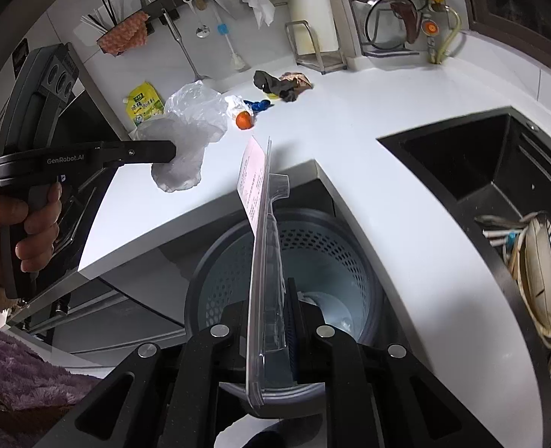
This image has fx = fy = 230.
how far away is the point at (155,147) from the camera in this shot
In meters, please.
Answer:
Approximately 0.160 meters
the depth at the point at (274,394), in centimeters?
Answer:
Approximately 20.1 centimeters
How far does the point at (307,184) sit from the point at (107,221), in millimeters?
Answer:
Approximately 404 millimeters
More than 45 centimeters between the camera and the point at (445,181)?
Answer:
No
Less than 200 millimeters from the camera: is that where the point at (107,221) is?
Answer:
No
